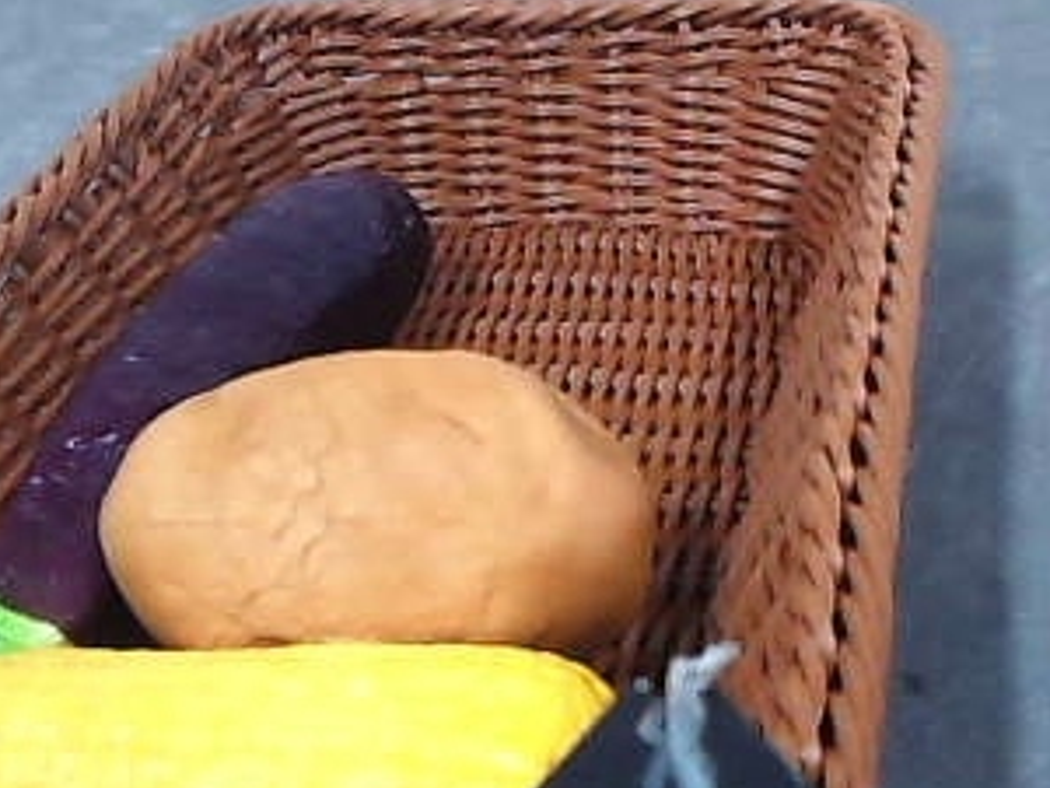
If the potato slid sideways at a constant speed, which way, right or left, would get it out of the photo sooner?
Left

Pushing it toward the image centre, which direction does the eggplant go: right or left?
Right

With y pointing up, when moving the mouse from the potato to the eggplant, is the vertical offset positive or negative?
Positive

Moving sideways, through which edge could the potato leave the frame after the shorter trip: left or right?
Left

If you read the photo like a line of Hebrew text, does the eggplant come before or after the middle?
After

